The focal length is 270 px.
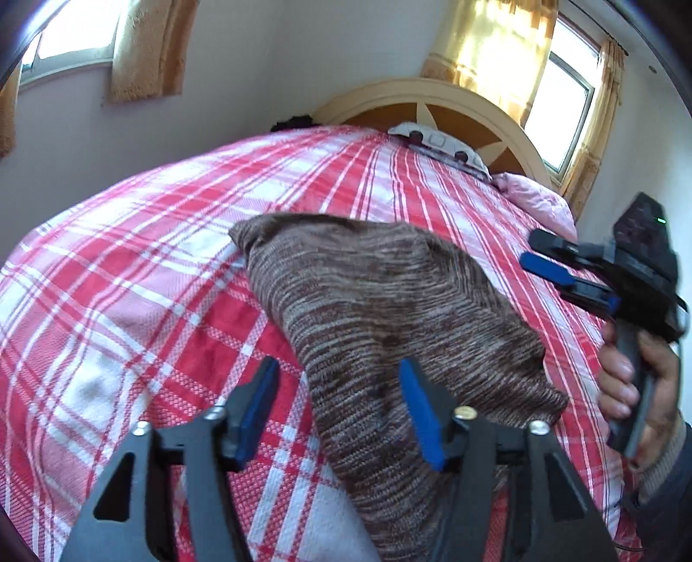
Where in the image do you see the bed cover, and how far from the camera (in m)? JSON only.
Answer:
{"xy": [130, 281], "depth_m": 0.152}

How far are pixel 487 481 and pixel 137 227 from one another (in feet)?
0.988

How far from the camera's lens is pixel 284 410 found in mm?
129

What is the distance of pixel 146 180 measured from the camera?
28.6 cm

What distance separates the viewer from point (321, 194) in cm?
36.6

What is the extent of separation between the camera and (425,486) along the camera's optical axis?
8.5 cm

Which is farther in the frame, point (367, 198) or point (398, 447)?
point (367, 198)

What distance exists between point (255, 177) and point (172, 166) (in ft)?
0.523

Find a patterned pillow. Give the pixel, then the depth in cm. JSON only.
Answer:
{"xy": [441, 145], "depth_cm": 115.2}

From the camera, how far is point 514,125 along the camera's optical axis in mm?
1139

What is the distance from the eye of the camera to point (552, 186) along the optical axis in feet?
4.118

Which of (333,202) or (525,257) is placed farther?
(333,202)

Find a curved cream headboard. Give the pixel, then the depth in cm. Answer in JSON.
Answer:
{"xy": [433, 93], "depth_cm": 120.3}

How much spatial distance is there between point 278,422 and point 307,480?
1.34 inches

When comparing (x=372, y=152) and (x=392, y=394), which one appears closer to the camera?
(x=392, y=394)

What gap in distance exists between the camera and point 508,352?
15.9 cm

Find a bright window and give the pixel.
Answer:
(567, 100)

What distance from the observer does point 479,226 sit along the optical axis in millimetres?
476

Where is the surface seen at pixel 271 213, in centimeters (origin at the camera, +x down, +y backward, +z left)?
(-6.3, -19.5, 5.1)

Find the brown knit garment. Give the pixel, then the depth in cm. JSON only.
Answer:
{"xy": [389, 311], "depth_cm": 15.0}

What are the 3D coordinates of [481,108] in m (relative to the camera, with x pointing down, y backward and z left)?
(-1.150, -1.160, -0.888)

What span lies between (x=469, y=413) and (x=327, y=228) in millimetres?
164
